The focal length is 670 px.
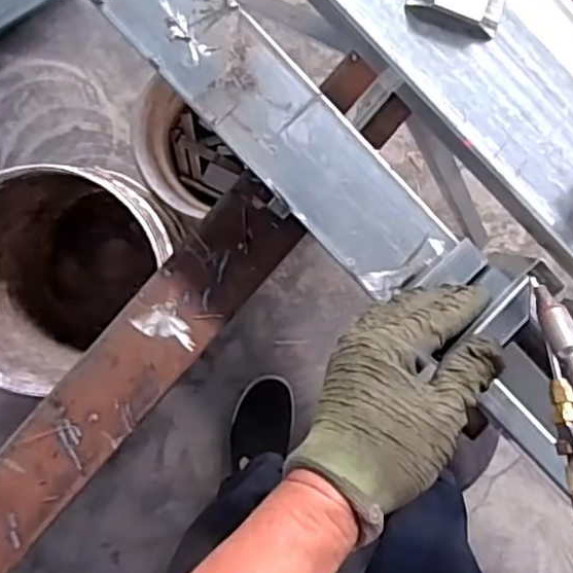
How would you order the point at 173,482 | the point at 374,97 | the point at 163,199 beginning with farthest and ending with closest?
the point at 173,482 > the point at 163,199 > the point at 374,97

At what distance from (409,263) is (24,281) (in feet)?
2.787

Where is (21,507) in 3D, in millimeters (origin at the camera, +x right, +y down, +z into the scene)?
(-232, 192, 629)

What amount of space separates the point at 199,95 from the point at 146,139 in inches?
21.95

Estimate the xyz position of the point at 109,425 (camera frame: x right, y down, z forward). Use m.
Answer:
(-0.156, 0.121, 0.625)

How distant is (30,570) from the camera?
1311 mm

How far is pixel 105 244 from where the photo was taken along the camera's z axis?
1236mm

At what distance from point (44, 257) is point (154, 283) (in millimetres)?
667

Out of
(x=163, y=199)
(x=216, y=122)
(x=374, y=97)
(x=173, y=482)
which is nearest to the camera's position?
(x=216, y=122)

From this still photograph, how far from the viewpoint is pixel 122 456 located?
1.284 m

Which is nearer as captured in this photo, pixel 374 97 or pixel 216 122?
pixel 216 122

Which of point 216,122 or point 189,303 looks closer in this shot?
point 216,122

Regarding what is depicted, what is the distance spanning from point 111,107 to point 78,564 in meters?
0.844

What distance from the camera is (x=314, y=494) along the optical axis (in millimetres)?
363

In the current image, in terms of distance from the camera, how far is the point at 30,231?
1130mm

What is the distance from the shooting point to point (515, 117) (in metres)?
0.528

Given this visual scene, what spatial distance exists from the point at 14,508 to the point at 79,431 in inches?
3.41

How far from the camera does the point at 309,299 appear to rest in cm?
127.2

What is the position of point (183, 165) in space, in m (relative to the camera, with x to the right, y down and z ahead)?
(-0.179, -0.218, 1.188)

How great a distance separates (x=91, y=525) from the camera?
4.281ft

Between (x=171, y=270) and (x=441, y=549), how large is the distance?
621 millimetres

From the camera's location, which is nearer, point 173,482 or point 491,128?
point 491,128

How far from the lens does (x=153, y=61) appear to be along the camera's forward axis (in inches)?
19.30
